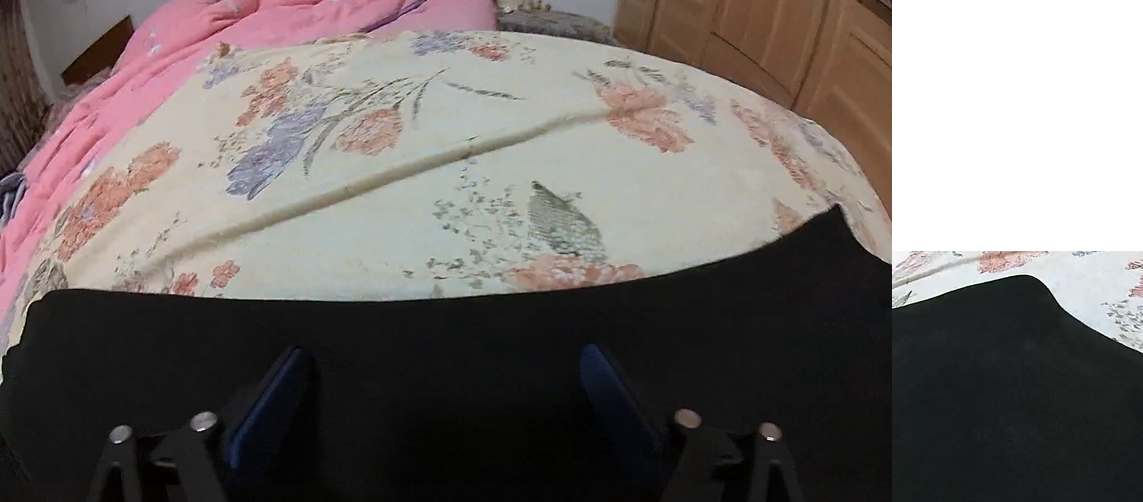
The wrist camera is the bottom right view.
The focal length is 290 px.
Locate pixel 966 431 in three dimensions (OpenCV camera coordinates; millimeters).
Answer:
(-26, 26, 145)

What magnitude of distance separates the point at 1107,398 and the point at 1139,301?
4.95 inches

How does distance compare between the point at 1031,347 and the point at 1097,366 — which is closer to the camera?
the point at 1097,366

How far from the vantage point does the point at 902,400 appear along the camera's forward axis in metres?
0.184

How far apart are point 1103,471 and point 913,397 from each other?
12.8 cm

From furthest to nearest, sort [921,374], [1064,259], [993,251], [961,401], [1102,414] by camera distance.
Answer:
[993,251] > [1064,259] > [921,374] > [961,401] > [1102,414]

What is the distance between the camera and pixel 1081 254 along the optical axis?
311 mm

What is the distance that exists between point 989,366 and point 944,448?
0.053 metres

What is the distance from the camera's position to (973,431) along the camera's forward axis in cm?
14.3

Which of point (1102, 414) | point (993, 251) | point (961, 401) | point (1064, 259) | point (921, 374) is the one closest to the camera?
point (1102, 414)

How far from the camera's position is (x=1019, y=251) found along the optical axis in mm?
358

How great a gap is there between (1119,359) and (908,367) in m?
0.146

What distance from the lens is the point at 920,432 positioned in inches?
6.21

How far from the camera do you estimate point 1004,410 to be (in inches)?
5.69

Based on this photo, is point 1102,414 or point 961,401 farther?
point 961,401

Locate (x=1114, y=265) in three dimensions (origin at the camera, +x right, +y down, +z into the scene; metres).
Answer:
(0.088, -0.116, 0.274)

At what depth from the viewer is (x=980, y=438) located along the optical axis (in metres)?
0.139

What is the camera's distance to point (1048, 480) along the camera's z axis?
11.3 cm

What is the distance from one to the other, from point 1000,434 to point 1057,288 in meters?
0.167

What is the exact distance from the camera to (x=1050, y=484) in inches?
4.38

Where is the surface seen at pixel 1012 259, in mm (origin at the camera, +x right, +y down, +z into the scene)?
(-15, -144, 344)

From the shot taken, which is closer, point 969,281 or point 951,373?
point 951,373
